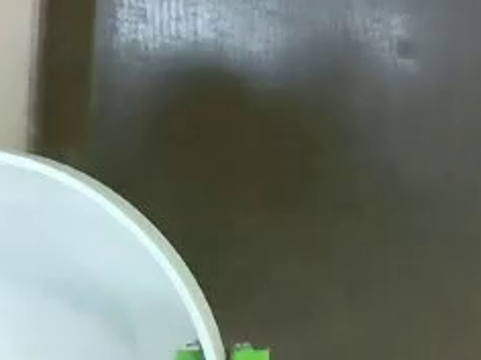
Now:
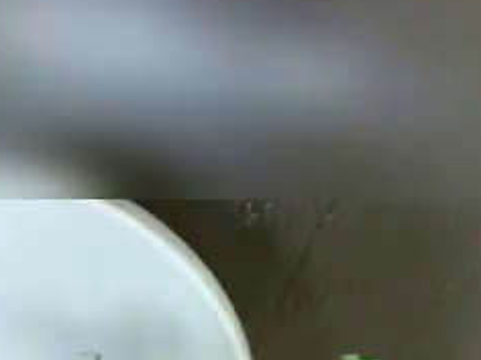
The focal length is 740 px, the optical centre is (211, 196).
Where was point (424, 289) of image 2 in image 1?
out of view
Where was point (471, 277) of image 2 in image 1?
out of view
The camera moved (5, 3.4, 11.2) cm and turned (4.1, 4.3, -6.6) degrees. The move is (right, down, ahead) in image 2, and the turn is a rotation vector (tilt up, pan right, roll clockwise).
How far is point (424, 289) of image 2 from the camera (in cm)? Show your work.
In image 1: out of view, so can't triangulate
Estimated depth ≈ 20.0 cm
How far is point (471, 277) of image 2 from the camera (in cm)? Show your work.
In image 1: out of view, so can't triangulate
Estimated depth ≈ 19.9 cm
